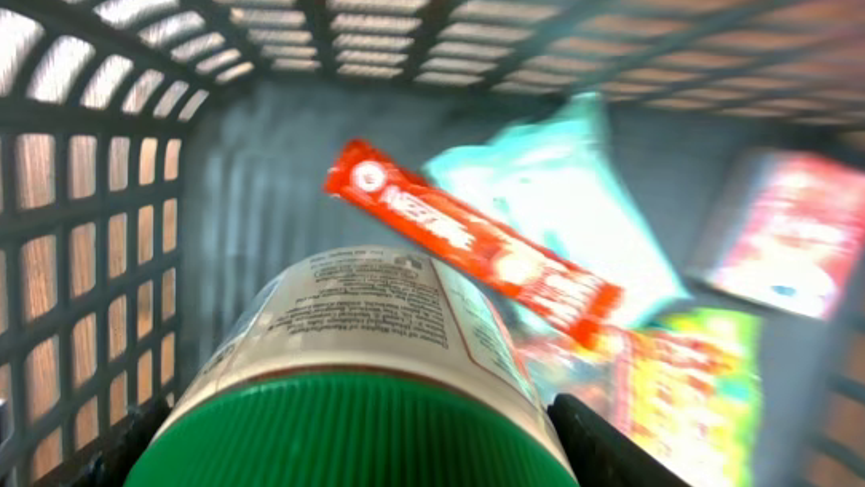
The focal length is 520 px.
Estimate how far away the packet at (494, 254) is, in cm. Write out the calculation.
True size ≈ 15.0 cm
Endpoints: (336, 163), (604, 318)
Apparent size = √((604 − 336)² + (318 − 163)²) = 310 px
Depth = focal length × true size / apparent size = 520 × 15.0 / 310 = 25.2 cm
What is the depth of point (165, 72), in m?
0.194
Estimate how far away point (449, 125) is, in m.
0.259
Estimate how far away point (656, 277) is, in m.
0.256
